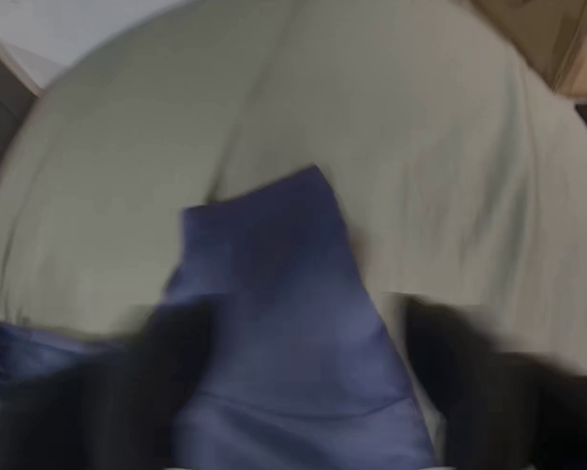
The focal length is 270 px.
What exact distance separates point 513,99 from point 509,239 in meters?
0.165

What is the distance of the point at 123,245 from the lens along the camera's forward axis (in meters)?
0.251

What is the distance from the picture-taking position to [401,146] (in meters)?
0.212

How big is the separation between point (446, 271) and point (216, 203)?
0.196 metres

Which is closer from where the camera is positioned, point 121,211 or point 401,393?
point 401,393

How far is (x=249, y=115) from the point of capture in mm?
268

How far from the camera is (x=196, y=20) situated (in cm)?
42.4

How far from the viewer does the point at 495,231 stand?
17.0cm

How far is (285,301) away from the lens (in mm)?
187

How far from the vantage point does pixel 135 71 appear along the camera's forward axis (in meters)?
0.397

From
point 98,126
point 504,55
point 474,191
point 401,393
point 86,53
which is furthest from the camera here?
point 86,53

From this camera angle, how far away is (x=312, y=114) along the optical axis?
247 millimetres

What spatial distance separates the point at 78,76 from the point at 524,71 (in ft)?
3.342

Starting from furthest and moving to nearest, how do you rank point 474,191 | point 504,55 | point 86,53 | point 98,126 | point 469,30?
point 86,53 > point 98,126 > point 469,30 > point 504,55 > point 474,191

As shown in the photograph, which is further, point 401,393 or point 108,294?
point 108,294

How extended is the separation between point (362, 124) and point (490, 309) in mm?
192

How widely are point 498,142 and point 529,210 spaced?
0.231 feet

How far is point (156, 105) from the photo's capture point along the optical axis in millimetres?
326

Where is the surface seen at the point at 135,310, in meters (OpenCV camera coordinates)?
(-0.147, 0.076, 0.223)

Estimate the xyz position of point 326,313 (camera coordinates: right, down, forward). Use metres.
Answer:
(0.022, 0.054, 0.180)

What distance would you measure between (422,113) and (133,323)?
0.338 meters

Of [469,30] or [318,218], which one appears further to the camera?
[469,30]

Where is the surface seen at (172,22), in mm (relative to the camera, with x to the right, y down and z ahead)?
(-303, -491, 462)
